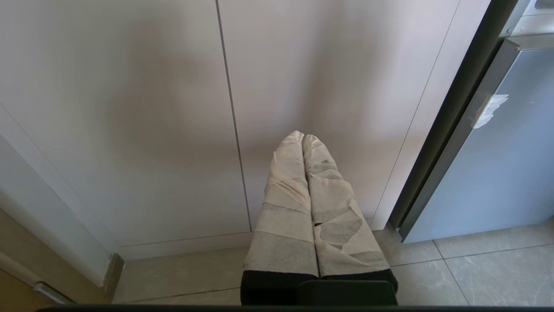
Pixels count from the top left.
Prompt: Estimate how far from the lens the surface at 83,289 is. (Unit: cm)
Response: Roughly 81.9 cm

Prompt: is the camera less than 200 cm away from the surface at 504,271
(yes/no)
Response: Yes

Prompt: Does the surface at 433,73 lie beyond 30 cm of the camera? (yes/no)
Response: Yes

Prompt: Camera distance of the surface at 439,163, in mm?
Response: Roughly 809 mm

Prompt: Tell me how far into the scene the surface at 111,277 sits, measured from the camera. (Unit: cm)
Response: Roughly 95.6 cm

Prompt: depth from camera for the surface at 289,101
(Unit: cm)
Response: Roughly 64.6 cm

